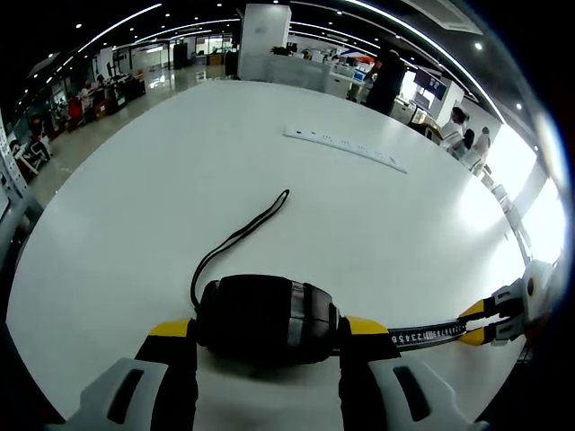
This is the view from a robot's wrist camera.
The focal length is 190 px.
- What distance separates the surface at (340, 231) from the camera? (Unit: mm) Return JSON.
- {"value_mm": 219}
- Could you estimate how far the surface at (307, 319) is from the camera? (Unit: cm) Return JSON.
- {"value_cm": 8.0}
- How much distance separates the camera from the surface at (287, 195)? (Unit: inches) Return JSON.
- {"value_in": 9.4}
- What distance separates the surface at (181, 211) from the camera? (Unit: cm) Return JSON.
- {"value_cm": 21.3}
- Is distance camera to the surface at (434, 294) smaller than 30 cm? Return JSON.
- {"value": true}
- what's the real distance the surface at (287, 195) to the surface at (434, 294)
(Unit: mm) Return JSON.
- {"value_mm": 241}
